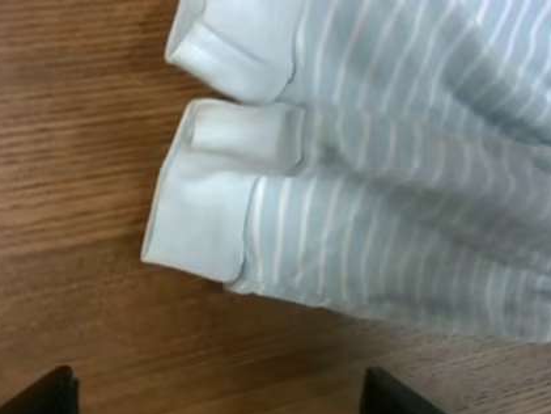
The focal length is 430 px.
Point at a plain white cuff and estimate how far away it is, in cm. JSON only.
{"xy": [238, 142], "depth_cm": 14.2}
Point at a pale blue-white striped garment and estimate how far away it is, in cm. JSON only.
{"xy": [439, 211], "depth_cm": 17.4}
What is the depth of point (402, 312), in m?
0.19
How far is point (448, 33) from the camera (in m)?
0.15
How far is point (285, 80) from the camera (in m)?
0.15
